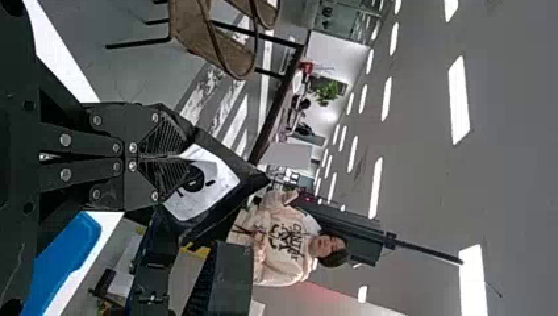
depth from camera for the spot at pixel (x=508, y=241)
In m, please. Round it.
2.1 m
nearer the camera? the spot at pixel (x=196, y=165) or the spot at pixel (x=519, y=134)
the spot at pixel (x=196, y=165)
Of the spot at pixel (x=200, y=95) and the spot at pixel (x=341, y=217), which sits deeper in the scene?
the spot at pixel (x=200, y=95)
Do you think the spot at pixel (x=458, y=67) or the spot at pixel (x=236, y=138) is closer to the camera?
the spot at pixel (x=458, y=67)
Calculate the distance from the spot at pixel (x=236, y=138) to the spot at pixel (x=458, y=67). In m, please. Round it.
3.4 m
